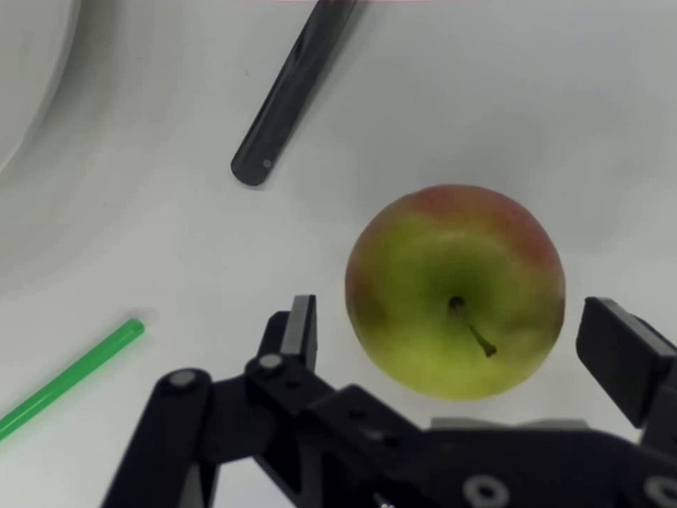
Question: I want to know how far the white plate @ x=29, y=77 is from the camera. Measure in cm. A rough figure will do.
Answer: 18 centimeters or so.

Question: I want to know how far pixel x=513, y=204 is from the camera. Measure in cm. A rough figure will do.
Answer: 14 centimeters or so.

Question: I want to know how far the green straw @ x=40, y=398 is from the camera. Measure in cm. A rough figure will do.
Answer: 22 centimeters or so.

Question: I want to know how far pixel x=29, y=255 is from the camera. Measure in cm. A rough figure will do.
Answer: 22 centimeters or so.

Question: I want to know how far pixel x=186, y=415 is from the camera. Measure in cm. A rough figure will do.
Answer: 10 centimeters or so.

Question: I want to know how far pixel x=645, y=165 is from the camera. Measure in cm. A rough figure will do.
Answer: 18 centimeters or so.

